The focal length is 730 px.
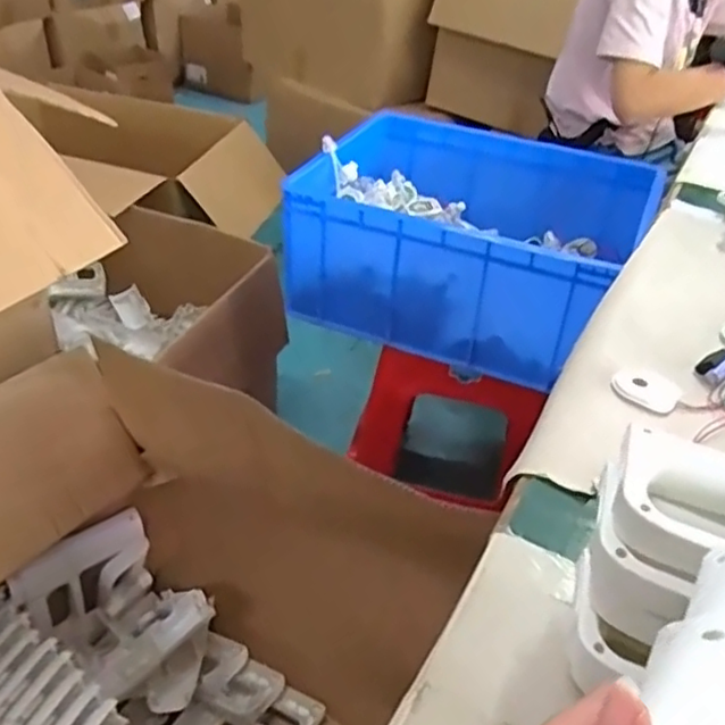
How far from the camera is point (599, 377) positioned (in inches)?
26.83

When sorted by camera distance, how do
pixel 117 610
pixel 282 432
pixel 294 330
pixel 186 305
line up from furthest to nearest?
pixel 294 330
pixel 186 305
pixel 117 610
pixel 282 432

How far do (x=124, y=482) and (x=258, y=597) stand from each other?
1.247ft

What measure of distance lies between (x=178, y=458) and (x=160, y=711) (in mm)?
382

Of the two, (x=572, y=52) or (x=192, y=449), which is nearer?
(x=192, y=449)

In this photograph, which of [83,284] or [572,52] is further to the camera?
[83,284]

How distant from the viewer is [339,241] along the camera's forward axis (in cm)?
111.4

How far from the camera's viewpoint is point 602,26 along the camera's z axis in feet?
4.16

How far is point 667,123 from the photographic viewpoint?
1438 mm

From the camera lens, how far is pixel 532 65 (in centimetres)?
202.1

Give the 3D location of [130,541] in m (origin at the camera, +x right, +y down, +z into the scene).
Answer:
(-0.368, 0.283, 1.163)

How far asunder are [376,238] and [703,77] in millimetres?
615

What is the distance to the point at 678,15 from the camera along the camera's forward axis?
1.25m

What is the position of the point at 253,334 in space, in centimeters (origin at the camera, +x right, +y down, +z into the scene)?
(-20.0, -5.1, 135.3)

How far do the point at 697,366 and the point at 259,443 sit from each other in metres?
0.51

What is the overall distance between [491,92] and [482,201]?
87.0cm

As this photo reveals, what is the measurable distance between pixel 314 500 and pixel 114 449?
0.29 metres

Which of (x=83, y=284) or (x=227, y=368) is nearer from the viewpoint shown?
(x=227, y=368)

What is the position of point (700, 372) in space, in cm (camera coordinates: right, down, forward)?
(32.4, 0.9, 70.2)

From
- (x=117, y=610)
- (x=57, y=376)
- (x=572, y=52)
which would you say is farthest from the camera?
(x=572, y=52)

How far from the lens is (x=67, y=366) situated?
0.96 m

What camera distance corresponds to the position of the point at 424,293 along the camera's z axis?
1.10 meters

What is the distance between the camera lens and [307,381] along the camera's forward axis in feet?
6.20
